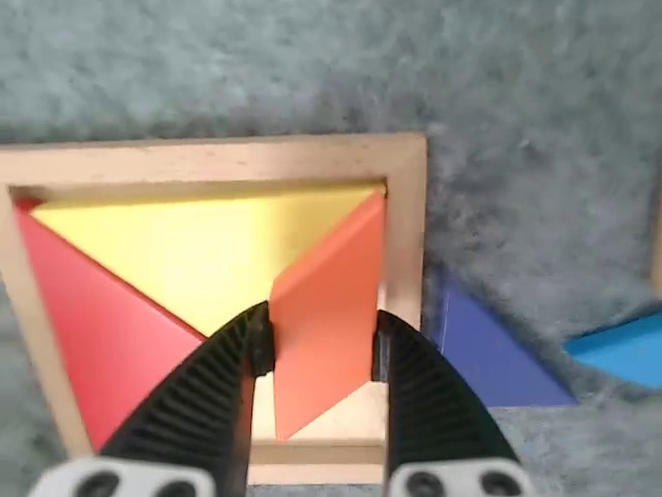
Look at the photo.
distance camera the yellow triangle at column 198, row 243 The depth is 13.1cm.
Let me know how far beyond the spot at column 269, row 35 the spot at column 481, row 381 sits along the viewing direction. It's 3.0cm farther away.
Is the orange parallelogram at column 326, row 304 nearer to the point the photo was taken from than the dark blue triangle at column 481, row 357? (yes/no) yes
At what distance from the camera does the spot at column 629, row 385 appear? The depth is 15.5cm.
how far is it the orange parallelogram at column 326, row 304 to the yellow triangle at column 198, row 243 Around 4.3cm.
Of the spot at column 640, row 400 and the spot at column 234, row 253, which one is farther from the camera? The spot at column 640, row 400, by depth.
